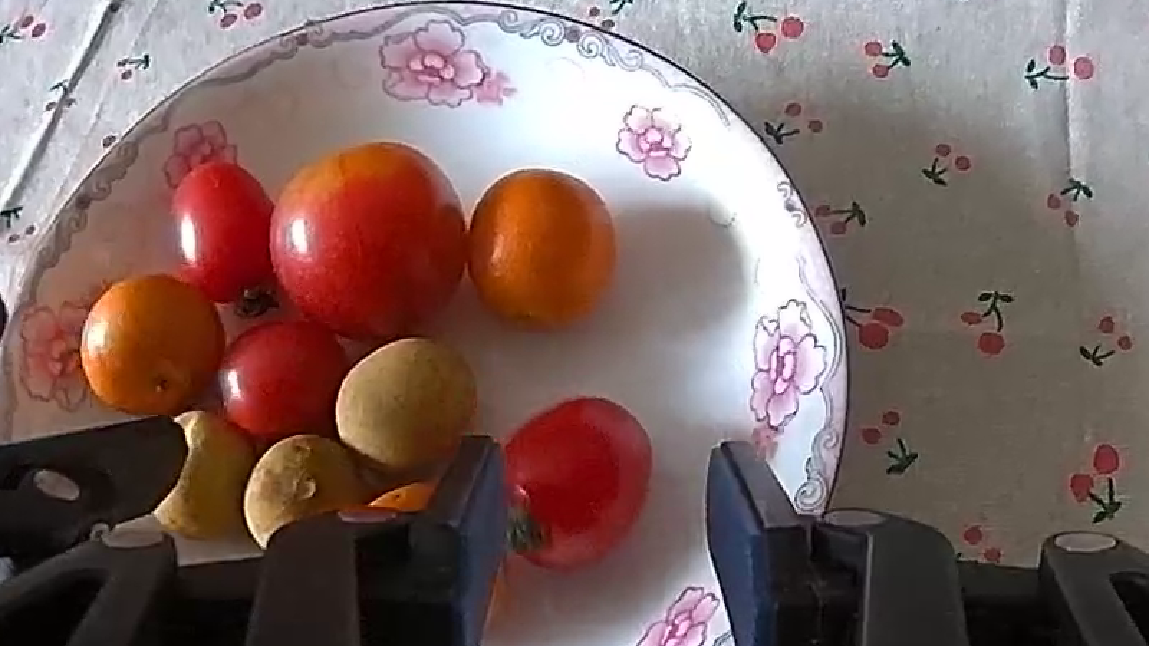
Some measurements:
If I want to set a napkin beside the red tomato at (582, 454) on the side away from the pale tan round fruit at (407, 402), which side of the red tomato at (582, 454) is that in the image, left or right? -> right
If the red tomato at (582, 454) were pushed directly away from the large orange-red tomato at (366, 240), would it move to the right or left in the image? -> right
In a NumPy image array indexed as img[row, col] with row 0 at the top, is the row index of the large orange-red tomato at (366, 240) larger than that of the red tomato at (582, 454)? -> no
